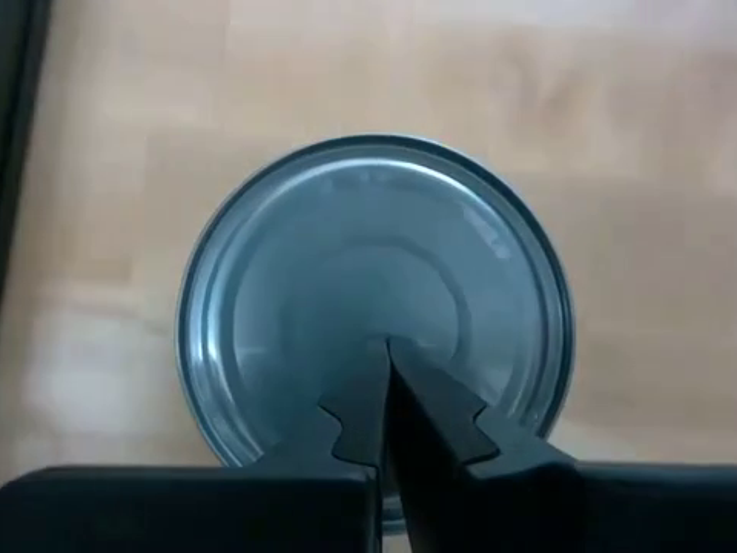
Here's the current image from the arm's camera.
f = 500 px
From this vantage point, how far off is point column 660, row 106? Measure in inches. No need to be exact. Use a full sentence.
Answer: Point column 660, row 106 has a depth from the camera of 5 in.
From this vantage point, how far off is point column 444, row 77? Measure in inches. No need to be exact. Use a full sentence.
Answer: Point column 444, row 77 has a depth from the camera of 5 in.
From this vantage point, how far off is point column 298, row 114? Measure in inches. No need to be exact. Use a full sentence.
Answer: Point column 298, row 114 has a depth from the camera of 5 in.
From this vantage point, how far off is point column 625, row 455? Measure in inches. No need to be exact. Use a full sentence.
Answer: Point column 625, row 455 has a depth from the camera of 5 in.
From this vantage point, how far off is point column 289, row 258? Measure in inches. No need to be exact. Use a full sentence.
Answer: Point column 289, row 258 has a depth from the camera of 5 in.
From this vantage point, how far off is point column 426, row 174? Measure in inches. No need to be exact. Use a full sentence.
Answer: Point column 426, row 174 has a depth from the camera of 5 in.
